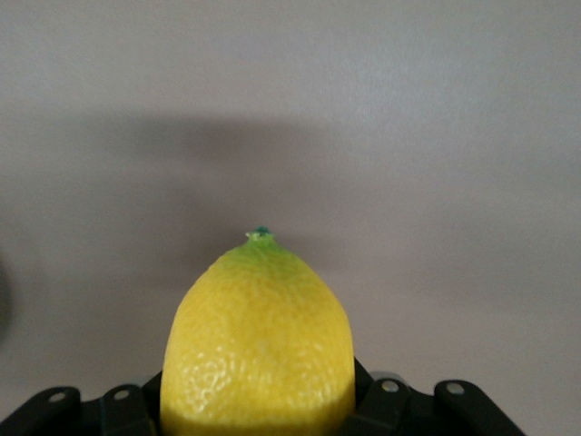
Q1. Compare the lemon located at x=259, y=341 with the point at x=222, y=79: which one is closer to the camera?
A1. Should be the lemon located at x=259, y=341.

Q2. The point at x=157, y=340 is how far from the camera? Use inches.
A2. Depth: 12.8 inches.

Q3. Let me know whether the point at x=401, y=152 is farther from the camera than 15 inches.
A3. Nope.

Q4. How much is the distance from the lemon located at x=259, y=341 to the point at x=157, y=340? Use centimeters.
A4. Straight line: 27.3 centimeters.

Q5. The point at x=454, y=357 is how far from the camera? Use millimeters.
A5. About 317 millimeters.

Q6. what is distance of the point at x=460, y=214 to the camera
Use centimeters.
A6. Roughly 28.0 centimeters.

